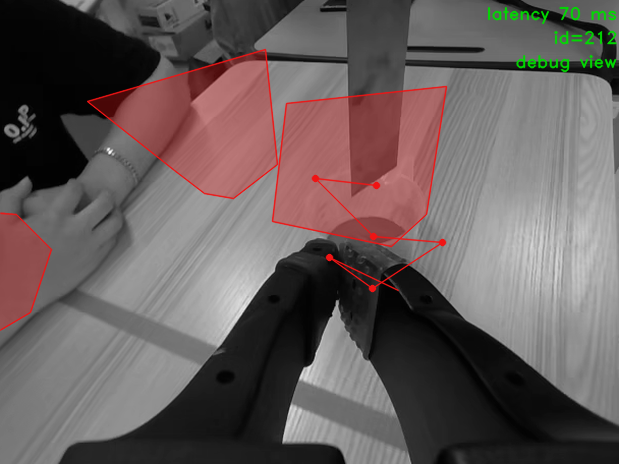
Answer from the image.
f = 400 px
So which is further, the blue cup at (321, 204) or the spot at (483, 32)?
the spot at (483, 32)
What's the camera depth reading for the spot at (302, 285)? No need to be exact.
about 100 millimeters
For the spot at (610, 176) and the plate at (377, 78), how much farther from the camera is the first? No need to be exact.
about 189 millimeters
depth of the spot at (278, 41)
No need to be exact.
about 778 millimeters
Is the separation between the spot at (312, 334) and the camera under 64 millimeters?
no
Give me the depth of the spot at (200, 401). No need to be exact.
about 63 millimeters
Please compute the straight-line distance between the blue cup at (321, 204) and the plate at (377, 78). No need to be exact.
about 142 millimeters
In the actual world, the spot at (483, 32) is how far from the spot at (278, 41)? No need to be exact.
about 368 millimeters
